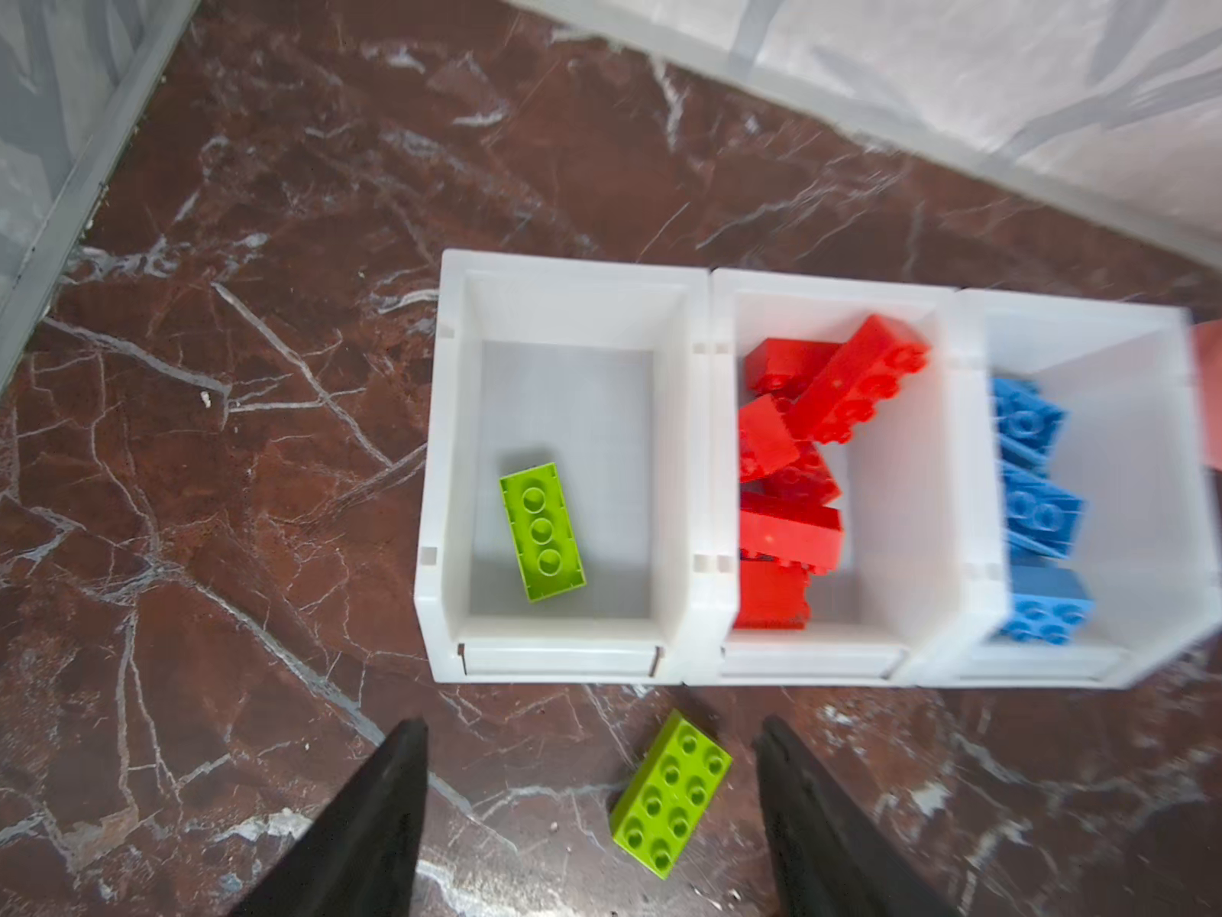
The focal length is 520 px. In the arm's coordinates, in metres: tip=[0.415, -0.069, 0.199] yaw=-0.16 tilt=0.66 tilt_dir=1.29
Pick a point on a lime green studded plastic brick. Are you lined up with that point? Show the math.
Lime green studded plastic brick: at (682, 772)
Where the gripper would land if lowered vertically: (555, 637)
Gap right in the image ≈ 0.065 m
Gap up in the image ≈ -0.065 m
Image right, in the arm's axes = (cos(yaw), sin(yaw)) = (cos(-0.16), sin(-0.16)) = (0.987, -0.159)
Image up, in the arm's axes = (-sin(yaw), cos(yaw)) = (0.159, 0.987)
Move = gap right × image right + gap up × image up = 0.065 × (0.987, -0.159) + (-0.065) × (0.159, 0.987) = (0.054, -0.074) m
New position = tip + move = (0.415, -0.069) + (0.054, -0.074) = (0.469, -0.143) m
Distance to move = √(0.054² + (-0.074)²) = 0.092 m
Lined up (within 0.02 m)? 0.092 ≥ 0.02, so no
